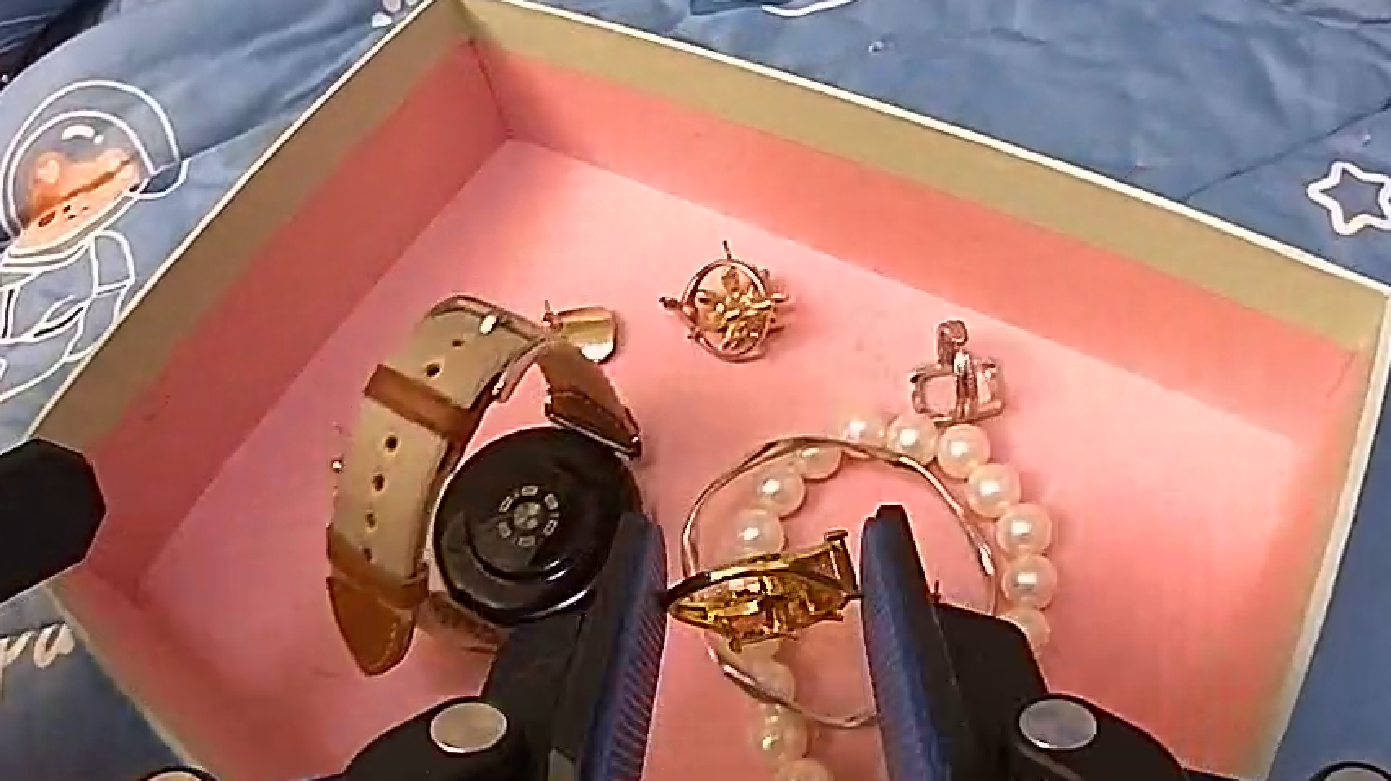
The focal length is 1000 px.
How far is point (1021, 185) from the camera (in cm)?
16.2
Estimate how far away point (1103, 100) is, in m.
0.226
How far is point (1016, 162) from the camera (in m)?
0.159
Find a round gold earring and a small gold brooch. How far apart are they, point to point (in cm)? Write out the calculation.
Round gold earring: pixel (729, 305), depth ≈ 19.7 cm
Small gold brooch: pixel (767, 595), depth ≈ 13.9 cm
Offset across the image ≈ 4.1 cm
Depth offset = 19.7 - 13.9 = 5.8 cm
Distance = √(offset across the image² + depth offset²) = √(4.1² + 5.8²) = 7.1 cm
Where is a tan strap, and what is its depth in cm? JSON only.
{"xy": [411, 462], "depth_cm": 13.0}
